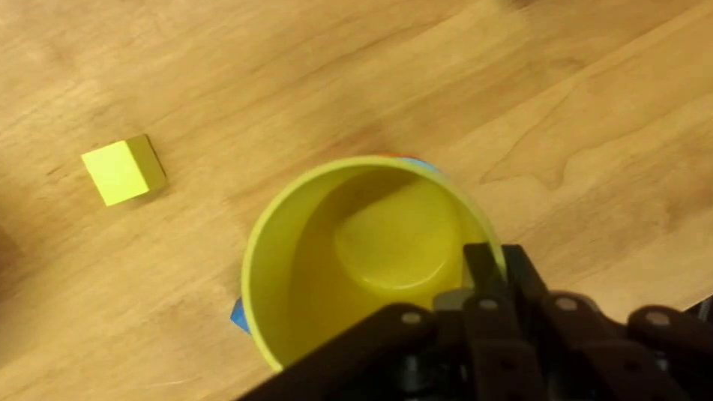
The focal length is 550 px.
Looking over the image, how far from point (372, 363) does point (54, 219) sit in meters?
0.343

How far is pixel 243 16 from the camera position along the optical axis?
1.190 ft

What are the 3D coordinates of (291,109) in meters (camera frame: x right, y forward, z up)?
(-0.044, 0.378, 0.061)

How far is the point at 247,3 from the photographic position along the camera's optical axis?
361mm

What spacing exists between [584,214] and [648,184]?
5.5 centimetres

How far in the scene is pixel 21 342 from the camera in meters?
0.396

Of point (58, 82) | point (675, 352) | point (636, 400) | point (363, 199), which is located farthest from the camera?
point (58, 82)

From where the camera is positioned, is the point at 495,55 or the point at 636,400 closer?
the point at 636,400

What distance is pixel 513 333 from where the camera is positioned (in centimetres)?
11.2

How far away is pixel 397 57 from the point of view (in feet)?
1.235

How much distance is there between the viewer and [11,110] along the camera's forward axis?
363mm

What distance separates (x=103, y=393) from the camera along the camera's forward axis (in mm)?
410

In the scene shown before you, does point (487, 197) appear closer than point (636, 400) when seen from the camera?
No

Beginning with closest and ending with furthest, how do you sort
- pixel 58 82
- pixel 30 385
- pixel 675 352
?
pixel 675 352
pixel 58 82
pixel 30 385

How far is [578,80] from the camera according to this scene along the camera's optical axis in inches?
15.38

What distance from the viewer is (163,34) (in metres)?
0.361

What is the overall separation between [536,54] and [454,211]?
210mm

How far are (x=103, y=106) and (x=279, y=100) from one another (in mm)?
111

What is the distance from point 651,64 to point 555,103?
7.7 cm

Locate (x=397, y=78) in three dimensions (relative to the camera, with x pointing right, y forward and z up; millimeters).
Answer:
(29, 379, 84)

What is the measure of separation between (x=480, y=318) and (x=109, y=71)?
32.4 centimetres

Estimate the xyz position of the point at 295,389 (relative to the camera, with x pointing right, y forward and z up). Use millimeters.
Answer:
(-11, 97, -33)
